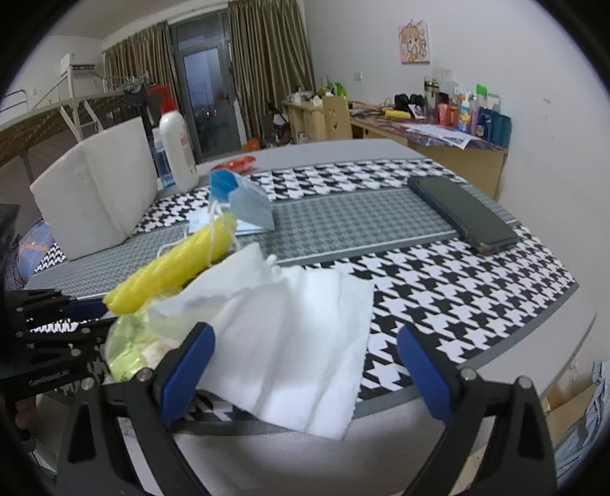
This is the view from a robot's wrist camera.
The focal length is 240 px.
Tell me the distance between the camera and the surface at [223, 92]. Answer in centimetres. About 284 cm
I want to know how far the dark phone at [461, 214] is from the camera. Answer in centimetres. About 21 cm
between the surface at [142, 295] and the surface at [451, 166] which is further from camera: The surface at [451, 166]
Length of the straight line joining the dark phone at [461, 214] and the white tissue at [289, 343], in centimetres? About 22 cm
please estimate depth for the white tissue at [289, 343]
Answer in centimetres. About 13 cm
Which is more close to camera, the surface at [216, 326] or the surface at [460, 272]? The surface at [216, 326]
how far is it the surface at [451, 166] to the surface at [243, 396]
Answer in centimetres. About 80 cm
